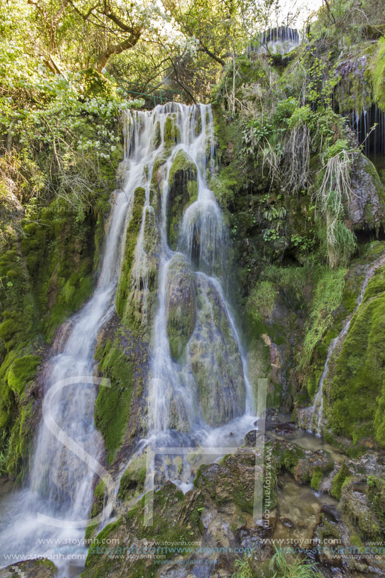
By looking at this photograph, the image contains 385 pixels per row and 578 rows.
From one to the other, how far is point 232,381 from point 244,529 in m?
2.52

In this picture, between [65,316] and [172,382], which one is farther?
[65,316]

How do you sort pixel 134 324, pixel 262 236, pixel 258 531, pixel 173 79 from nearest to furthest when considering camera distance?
1. pixel 258 531
2. pixel 134 324
3. pixel 262 236
4. pixel 173 79

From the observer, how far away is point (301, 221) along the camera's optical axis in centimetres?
605

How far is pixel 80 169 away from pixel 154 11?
648cm

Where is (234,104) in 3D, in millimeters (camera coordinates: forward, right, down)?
(7520, 1228, -5435)

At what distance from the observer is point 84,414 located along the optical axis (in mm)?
4598

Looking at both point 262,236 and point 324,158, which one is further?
point 262,236

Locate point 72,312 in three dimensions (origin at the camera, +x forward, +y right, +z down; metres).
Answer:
(6.17, -2.90, 0.57)

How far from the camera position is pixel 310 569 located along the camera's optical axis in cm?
235

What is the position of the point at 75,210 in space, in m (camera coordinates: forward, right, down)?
(6.95, -3.18, -2.13)

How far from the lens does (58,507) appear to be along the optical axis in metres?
3.99

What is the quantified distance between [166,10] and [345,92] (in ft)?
28.2

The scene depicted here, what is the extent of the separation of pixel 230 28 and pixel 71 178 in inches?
352

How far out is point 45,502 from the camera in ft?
13.5

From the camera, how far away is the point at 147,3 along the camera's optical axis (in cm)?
855

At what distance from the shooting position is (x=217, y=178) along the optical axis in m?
7.05

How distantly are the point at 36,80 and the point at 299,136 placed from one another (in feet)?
19.1

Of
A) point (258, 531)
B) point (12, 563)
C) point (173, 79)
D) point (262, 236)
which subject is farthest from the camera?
point (173, 79)

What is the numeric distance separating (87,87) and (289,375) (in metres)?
10.6

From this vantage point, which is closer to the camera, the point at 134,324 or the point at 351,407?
the point at 351,407

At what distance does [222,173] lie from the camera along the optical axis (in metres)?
7.18

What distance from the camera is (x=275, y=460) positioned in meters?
3.47
